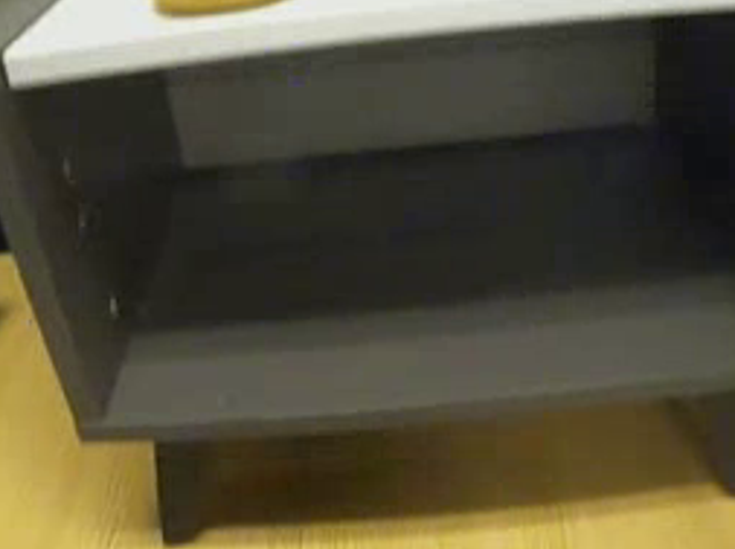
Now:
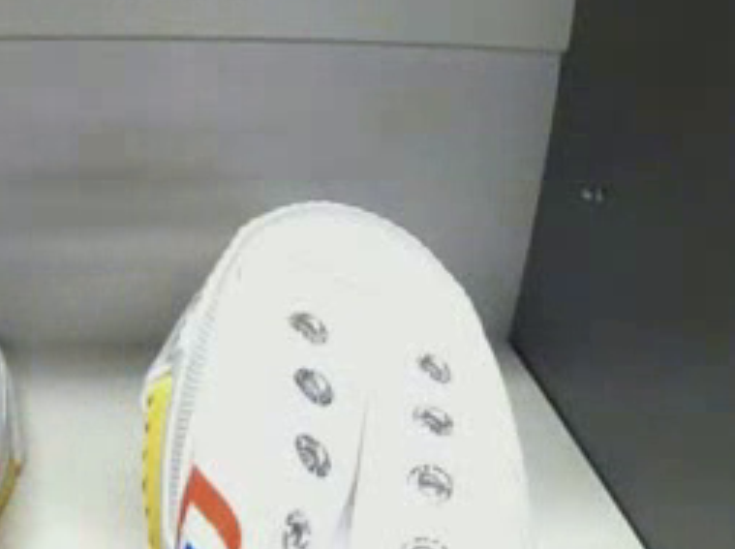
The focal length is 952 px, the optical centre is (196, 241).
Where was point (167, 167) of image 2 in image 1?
out of view
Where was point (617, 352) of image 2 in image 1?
out of view
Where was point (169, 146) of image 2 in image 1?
out of view
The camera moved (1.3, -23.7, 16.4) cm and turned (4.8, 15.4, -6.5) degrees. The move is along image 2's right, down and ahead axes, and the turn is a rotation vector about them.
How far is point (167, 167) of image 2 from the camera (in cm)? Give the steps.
Same point in image 1: out of view, so can't triangulate
Depth by eye ≈ 38.1 cm
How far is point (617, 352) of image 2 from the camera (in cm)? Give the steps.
Same point in image 1: out of view, so can't triangulate
Depth by eye ≈ 31.5 cm
